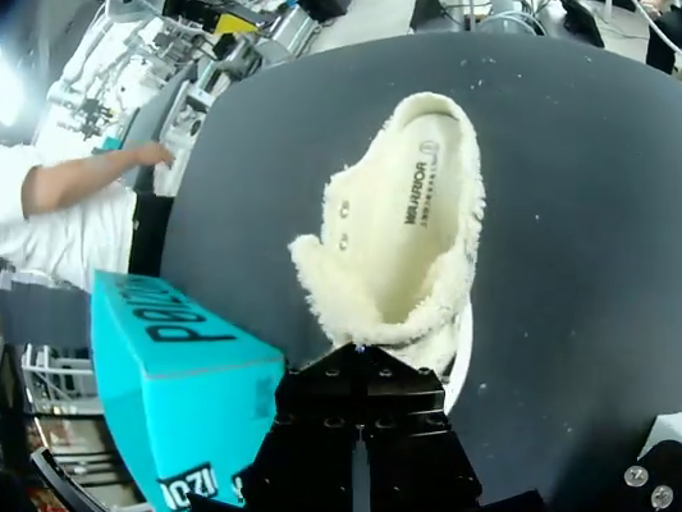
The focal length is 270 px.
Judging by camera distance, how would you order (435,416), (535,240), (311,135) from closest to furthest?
(435,416) < (535,240) < (311,135)

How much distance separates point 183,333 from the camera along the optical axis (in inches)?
9.37

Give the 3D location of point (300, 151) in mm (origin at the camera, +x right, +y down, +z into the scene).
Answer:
(-51, -125, 307)

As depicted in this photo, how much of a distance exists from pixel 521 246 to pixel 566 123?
0.13 m

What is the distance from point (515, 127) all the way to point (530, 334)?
0.17m

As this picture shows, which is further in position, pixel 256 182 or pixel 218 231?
pixel 218 231

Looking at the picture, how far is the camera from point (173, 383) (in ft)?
0.52

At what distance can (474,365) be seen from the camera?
177 mm

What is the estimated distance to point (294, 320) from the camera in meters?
0.27

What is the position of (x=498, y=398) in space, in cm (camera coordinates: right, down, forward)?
(11.9, 11.2, 16.1)

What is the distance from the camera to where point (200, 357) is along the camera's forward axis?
0.662 feet

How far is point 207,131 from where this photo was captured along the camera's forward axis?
0.47 meters

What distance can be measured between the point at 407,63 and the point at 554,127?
18.0 cm

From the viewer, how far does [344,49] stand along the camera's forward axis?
306mm

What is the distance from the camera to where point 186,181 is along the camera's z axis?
18.79 inches

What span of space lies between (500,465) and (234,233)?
0.40 meters

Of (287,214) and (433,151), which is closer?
(433,151)

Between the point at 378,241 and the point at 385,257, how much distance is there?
1.2 cm

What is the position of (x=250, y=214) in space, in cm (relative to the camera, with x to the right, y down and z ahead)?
(-11.9, -5.3, 33.5)

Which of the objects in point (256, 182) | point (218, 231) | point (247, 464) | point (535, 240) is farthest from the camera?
point (218, 231)

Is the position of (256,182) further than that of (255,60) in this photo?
No

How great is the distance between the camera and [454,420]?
0.17m

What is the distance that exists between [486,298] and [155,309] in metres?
0.36
